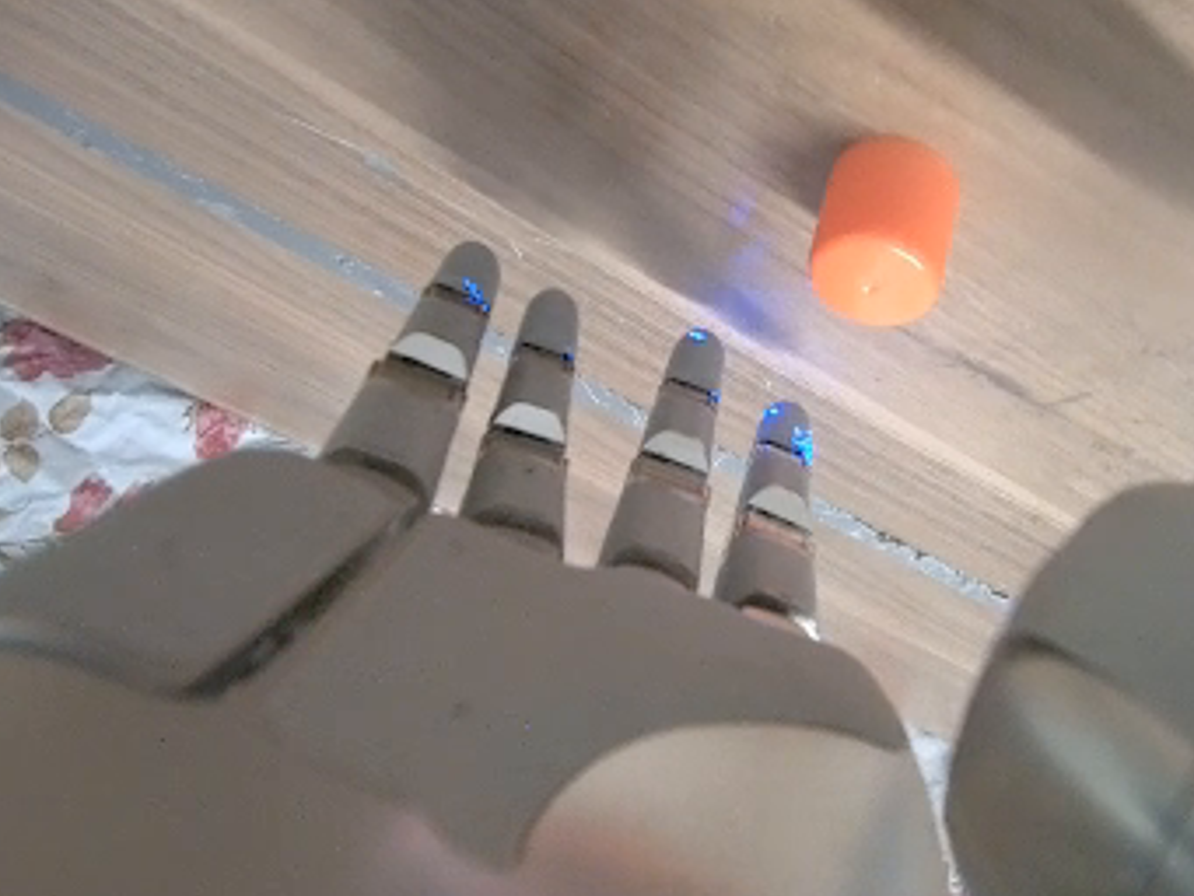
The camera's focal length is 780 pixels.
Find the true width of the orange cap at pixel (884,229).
~25 millimeters
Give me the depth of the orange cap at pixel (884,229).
~143 millimeters
